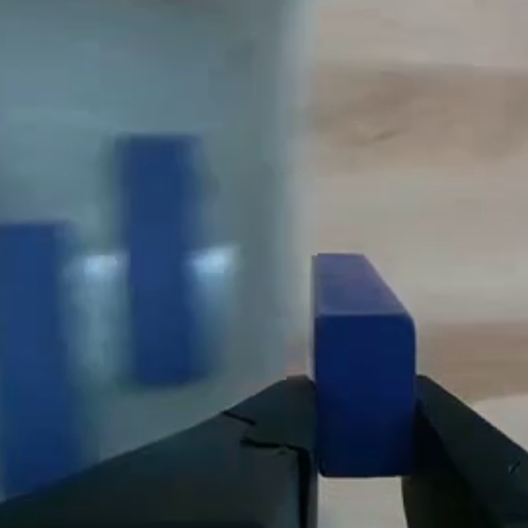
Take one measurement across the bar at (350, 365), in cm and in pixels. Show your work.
Physical span ≈ 1.5 cm
Edge pixels: (314, 365), (415, 365)
Apparent span = 415 − 314 = 101 px
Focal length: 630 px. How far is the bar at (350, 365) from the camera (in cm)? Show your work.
Distance from the camera = focal length × physical span ÷ apparent span = 630 × 1.5 ÷ 101 = 9.4 cm
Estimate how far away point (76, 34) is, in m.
0.209
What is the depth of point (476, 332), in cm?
24.4
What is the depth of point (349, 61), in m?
0.241
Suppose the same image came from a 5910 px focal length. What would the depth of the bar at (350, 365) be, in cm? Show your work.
Distance from the camera = focal length × physical span ÷ apparent span = 5910 × 1.5 ÷ 101 = 87.8 cm
